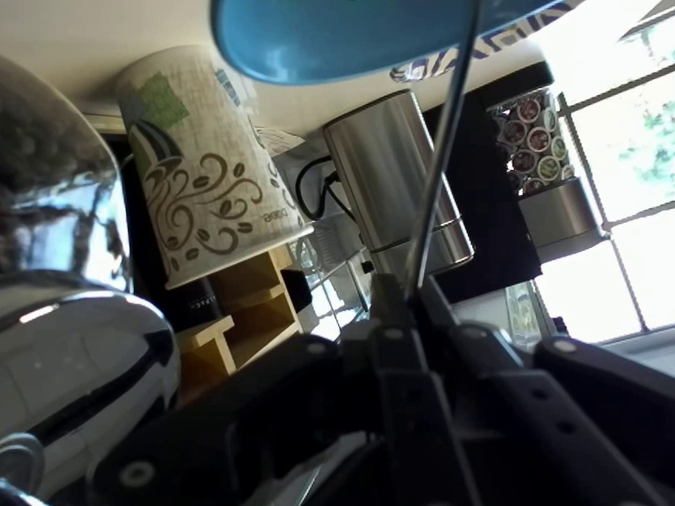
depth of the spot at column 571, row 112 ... 391.0 centimeters
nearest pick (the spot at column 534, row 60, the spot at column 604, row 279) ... The spot at column 534, row 60
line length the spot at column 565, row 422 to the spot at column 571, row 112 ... 425.7 centimeters
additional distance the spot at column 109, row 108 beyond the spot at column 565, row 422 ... 22.6 centimeters
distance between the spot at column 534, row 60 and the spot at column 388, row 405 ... 82.8 centimeters
